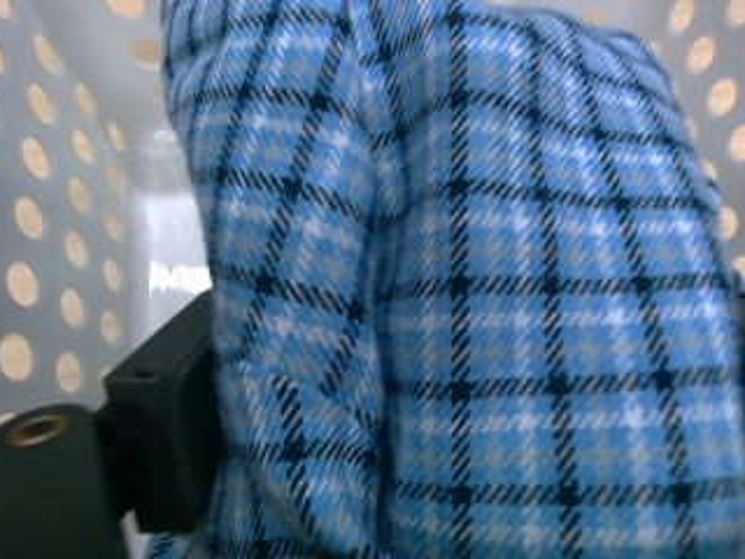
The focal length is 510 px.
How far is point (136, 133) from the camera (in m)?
0.149
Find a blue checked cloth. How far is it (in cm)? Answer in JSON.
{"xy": [476, 341], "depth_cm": 5.4}
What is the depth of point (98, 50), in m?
0.127
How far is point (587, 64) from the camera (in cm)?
7.1
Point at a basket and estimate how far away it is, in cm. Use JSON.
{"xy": [68, 250], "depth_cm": 11.2}
